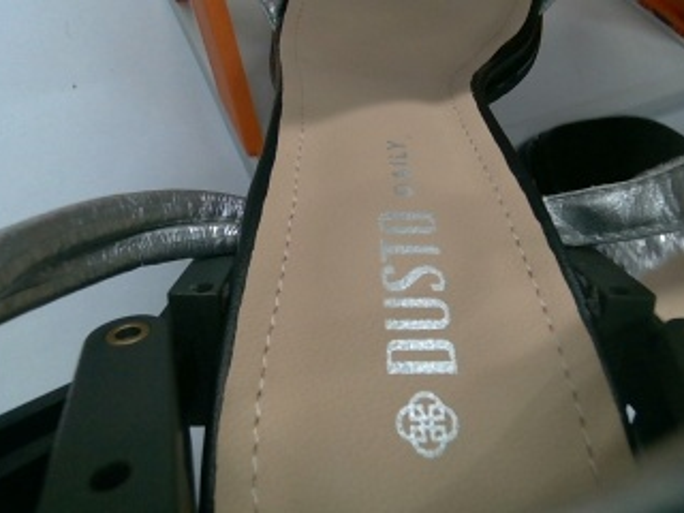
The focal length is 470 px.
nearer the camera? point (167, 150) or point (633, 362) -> Point (633, 362), by the look of it.
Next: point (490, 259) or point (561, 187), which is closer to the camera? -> I'd say point (490, 259).
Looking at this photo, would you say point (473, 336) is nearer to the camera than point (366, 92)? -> yep
